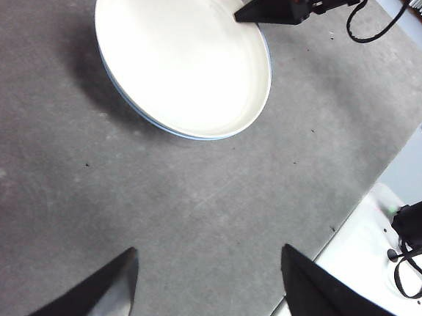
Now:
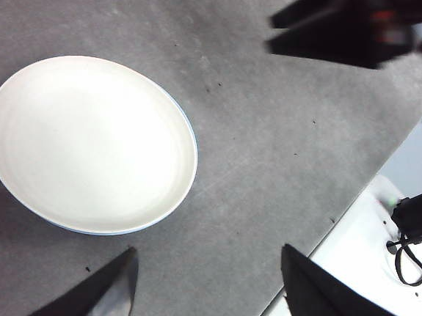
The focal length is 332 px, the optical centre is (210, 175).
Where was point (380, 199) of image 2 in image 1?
[380, 206]
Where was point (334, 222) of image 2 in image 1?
[334, 231]
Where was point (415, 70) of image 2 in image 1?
[412, 78]
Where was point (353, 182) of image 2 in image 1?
[353, 191]
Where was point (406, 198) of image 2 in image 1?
[407, 205]
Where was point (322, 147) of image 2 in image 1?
[321, 155]
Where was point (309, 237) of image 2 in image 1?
[309, 246]
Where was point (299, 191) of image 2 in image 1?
[299, 200]
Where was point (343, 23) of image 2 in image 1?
moved
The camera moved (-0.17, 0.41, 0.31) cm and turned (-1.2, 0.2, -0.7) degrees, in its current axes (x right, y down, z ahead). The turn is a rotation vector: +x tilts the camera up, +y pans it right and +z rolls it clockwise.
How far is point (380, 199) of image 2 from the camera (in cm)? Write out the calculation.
Same point in image 1: (380, 206)
Lens distortion: small
With the camera's turn undone = (380, 206) rotated by (1.2, -0.2, 0.7) degrees = (378, 201)
Parallax in x = 378 - 380 = -2 px, too small to triangulate
Estimated depth: about 52.4 cm
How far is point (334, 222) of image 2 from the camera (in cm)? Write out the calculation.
Same point in image 1: (334, 231)
Lens distortion: small
With the camera's turn undone = (334, 231) rotated by (1.2, -0.2, 0.7) degrees = (332, 225)
Parallax in y = 225 - 222 = 3 px, too small to triangulate
Estimated depth: about 46.5 cm
